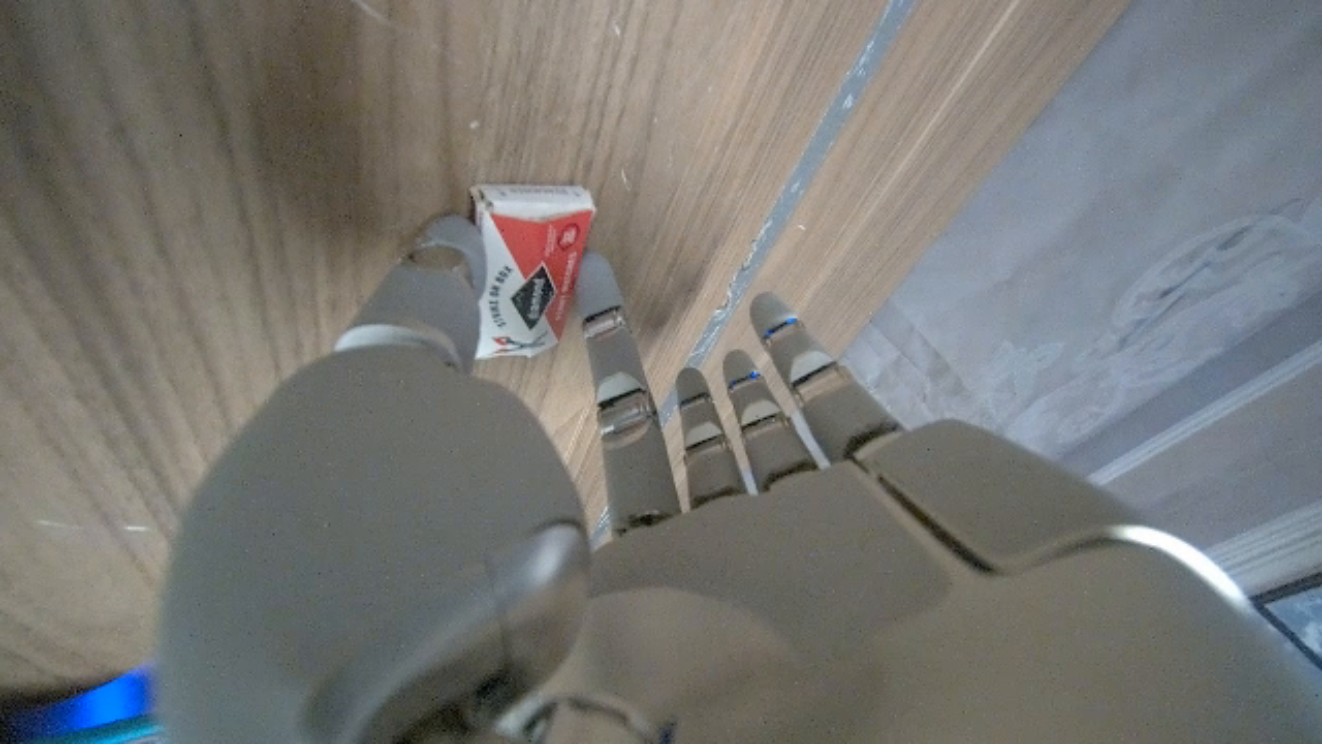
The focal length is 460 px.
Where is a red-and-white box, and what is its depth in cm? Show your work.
Location: (533, 218)
Opposite edges: (532, 186), (538, 352)
Apparent span = √((538 - 532)² + (352 - 186)²) = 166 px
Real span ≈ 4.9 cm
Distance from the camera = focal length × real span / apparent span = 460 × 4.9 / 166 = 13.6 cm
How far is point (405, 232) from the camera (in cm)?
12.6
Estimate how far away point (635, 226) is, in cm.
17.6
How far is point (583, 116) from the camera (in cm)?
13.4
